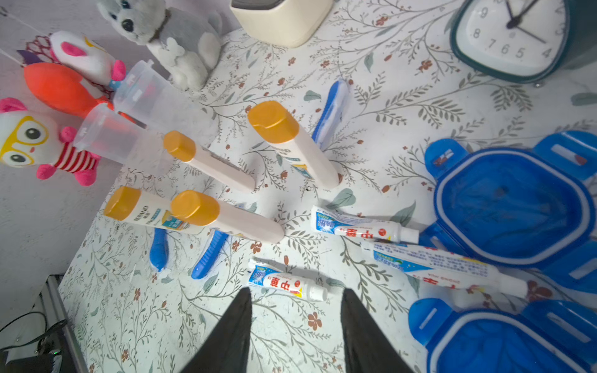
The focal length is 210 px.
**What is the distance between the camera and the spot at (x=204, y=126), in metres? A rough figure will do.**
About 0.38 m from the camera.

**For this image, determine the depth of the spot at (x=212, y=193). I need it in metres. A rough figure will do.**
The camera is 0.35 m from the spot at (x=212, y=193).

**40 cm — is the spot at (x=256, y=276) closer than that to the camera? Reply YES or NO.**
YES

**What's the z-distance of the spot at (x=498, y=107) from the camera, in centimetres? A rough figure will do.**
I'd estimate 19 cm.

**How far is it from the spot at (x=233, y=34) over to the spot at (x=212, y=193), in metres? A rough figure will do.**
0.41 m or so.

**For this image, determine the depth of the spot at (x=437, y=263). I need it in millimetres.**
It's about 158 mm away.

